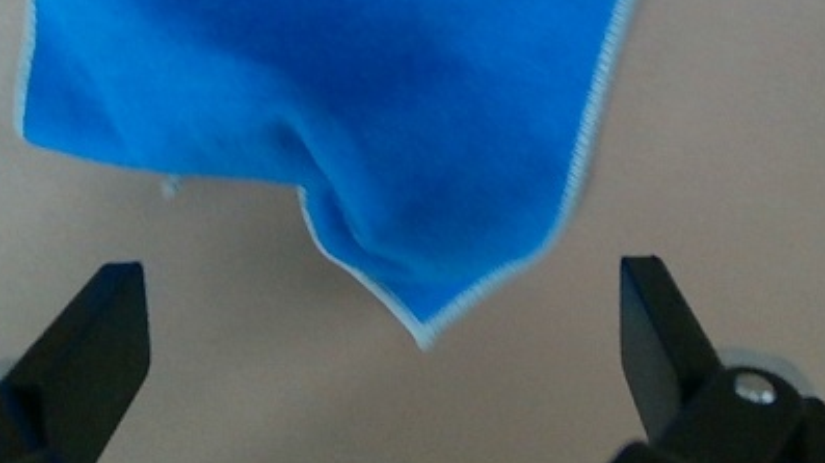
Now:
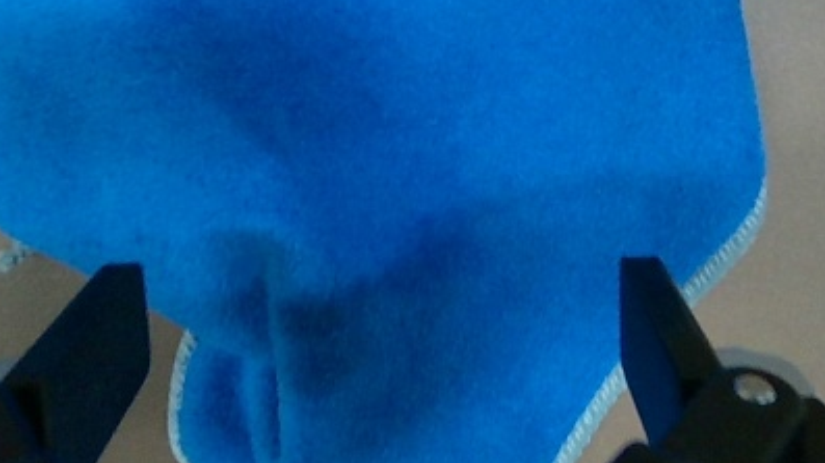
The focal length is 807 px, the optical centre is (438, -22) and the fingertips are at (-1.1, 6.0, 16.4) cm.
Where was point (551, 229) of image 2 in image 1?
[502, 26]
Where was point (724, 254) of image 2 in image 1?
out of view
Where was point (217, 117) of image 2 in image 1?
[224, 58]
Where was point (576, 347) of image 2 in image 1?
[556, 96]
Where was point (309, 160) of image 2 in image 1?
[301, 56]
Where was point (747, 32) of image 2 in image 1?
out of view
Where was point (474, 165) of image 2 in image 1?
[428, 7]
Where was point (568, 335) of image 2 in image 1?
[547, 90]
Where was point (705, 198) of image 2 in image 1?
out of view
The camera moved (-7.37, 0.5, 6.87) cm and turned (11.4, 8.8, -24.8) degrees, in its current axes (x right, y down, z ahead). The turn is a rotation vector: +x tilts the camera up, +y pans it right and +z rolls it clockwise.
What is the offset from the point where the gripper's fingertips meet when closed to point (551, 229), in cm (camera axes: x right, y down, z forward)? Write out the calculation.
Match in image 1: (502, 26)
Lens distortion: small
Corrected for the turn = (502, 26) rotated by (-11.4, -8.8, 24.8) degrees = (319, 183)
Shift in x = 319 - 551 = -232 px
Pixels from centre = 319 - 438 = -119 px
Depth = (focal length · move right - pixels from centre · move ahead) / shift = (807 · (-7.37) - (-119) · 6.87) / (-232) = (-5947.59 - (-817.53)) / (-232) = -5130.06 / (-232) = 22.1 cm
Right of the camera = (x - centre x) · depth / focal length = (551 - 438) · 22.1 / 807 = 3.1 cm
Down from the camera = (y - centre y) · depth / focal length = (229 - (-22)) · 22.1 / 807 = 6.9 cm
From the fingertips = (right, down, depth) - fingertips = (3.1, 6.9, 22.1) - (-1.1, 6.0, 16.4) = (4.2, 0.9, 5.7) cm
Between the fingers? no
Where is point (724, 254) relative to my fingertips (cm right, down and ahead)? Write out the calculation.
Match in image 1: out of view, so can't triangulate
Depth by eye ≈ 21.8 cm
Right of the camera = (x - centre x) · depth / focal length = (724 - 438) · 21.8 / 807 = 7.7 cm
Down from the camera = (y - centre y) · depth / focal length = (254 - (-22)) · 21.8 / 807 = 7.5 cm
From the fingertips = (right, down, depth) - fingertips = (7.7, 7.5, 21.8) - (-1.1, 6.0, 16.4) = (8.8, 1.5, 5.4) cm
Between the fingers? no
